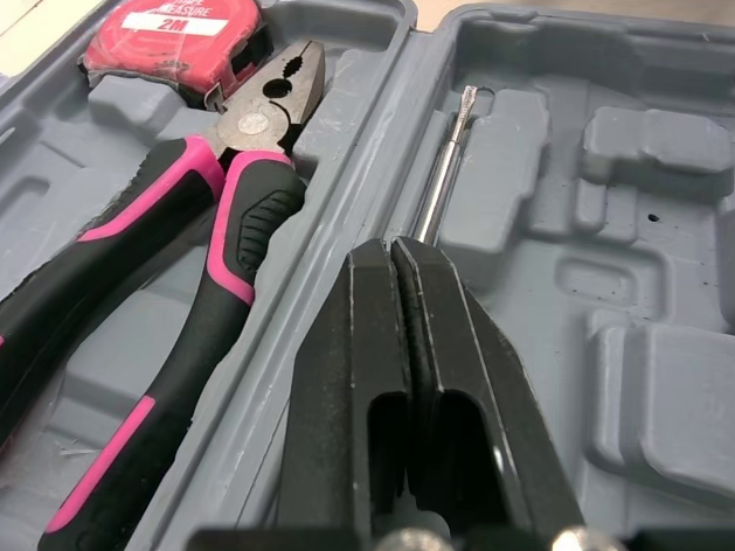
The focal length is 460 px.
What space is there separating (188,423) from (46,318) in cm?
4.5

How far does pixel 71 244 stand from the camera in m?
0.11

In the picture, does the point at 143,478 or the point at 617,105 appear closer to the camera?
the point at 143,478

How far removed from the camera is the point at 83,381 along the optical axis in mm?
108

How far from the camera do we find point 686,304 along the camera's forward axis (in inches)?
3.94

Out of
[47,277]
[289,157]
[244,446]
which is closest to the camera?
[244,446]

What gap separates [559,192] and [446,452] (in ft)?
0.27

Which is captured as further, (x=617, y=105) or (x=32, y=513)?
(x=617, y=105)

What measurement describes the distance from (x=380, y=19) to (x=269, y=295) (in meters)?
0.12

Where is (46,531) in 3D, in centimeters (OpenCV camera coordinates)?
(-5.9, 4.7, 8.4)

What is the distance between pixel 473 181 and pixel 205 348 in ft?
0.25

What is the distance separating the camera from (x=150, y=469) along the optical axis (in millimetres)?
89

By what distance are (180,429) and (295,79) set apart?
10.7 centimetres

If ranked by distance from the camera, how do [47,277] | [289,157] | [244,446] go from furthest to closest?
[289,157] > [47,277] > [244,446]

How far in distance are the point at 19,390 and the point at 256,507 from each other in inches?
2.55

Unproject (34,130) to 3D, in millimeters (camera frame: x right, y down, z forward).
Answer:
(-112, -49, 153)

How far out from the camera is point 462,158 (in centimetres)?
12.5

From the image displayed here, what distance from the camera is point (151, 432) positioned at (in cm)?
9.0

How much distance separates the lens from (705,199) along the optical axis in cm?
11.4

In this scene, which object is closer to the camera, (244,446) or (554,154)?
(244,446)

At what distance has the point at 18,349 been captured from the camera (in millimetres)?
101

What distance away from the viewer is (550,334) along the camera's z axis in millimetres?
100

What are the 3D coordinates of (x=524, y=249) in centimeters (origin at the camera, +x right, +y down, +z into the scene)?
(3.8, -0.6, 11.3)
